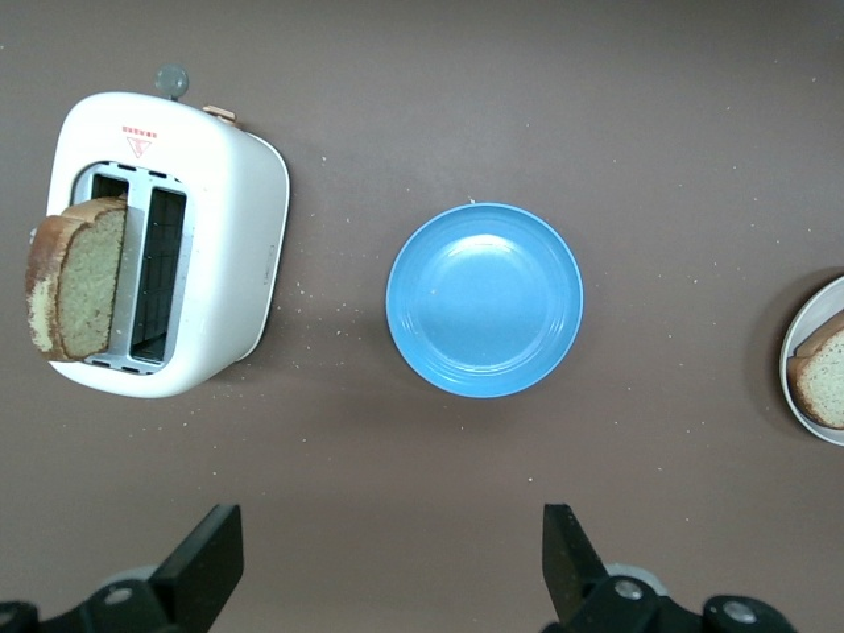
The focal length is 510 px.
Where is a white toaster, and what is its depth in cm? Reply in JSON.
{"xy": [238, 265], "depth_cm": 40.2}
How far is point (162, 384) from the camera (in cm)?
38.1
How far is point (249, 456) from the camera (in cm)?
56.6
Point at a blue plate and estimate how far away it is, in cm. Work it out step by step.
Pixel: (484, 300)
Opposite edges: (385, 300), (583, 300)
Size in pixels = 583 − 385 = 198 px
Real size ≈ 20.0 cm
Distance from the camera = focal length × real size / size in pixels = 510 × 20.0 / 198 = 51.5 cm
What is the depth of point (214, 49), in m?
0.491
